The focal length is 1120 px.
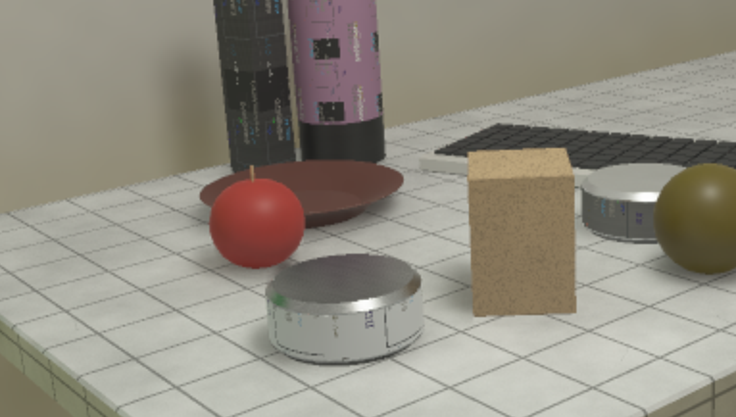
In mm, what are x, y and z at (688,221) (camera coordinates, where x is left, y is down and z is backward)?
(-186, 8, -641)

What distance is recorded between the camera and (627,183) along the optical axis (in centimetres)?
74.7

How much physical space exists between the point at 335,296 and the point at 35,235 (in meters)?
0.352

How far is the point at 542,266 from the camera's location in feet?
2.036

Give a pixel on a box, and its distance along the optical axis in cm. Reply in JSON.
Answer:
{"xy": [521, 231], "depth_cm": 61.6}

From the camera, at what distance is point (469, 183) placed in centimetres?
61.1

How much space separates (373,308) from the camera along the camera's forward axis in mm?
573

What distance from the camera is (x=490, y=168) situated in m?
0.628

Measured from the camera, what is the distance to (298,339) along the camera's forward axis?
582mm

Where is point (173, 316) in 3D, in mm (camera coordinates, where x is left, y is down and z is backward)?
(114, 64, -669)

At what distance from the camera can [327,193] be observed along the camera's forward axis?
0.890m

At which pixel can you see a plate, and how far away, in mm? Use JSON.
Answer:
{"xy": [321, 187], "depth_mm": 902}

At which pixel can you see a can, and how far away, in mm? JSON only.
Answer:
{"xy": [344, 310], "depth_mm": 571}

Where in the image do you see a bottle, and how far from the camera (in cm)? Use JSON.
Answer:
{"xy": [331, 6], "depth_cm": 93.6}

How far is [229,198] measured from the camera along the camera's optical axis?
2.356 ft
